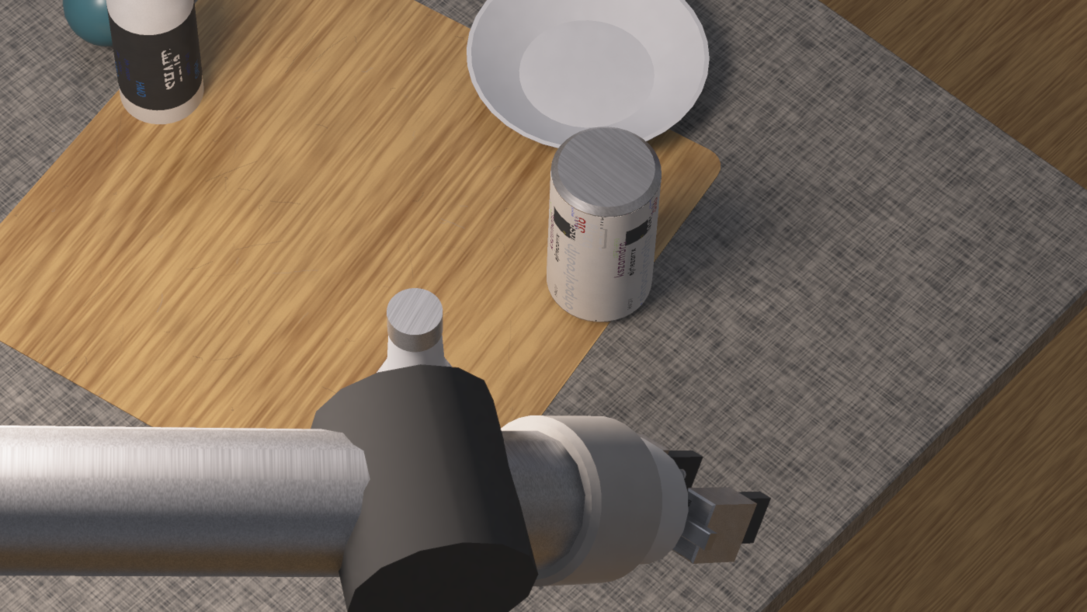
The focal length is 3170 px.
Question: Along the viewing direction, how far away is the can at (602, 223), in meters?
Answer: 1.88 m

Question: Is the distance from the camera to the point at (514, 31) smaller than the distance from the camera to the point at (84, 485)?
Answer: no

Question: Is the plate at (587, 64) or is the point at (518, 524) the farther one from the camera?
Answer: the plate at (587, 64)

Question: How far away from the viewer does the point at (956, 536) sit, in meters?
Answer: 2.72 m

Question: What is the distance between the plate at (587, 64) and the can at (602, 223), measured point to point, in meters?
Answer: 0.23 m

Question: What depth would a depth sensor at the camera report for the point at (467, 413), in meters?
Answer: 1.30 m

Question: What's the camera depth reading for the point at (1023, 418), in meters?
Answer: 2.79 m

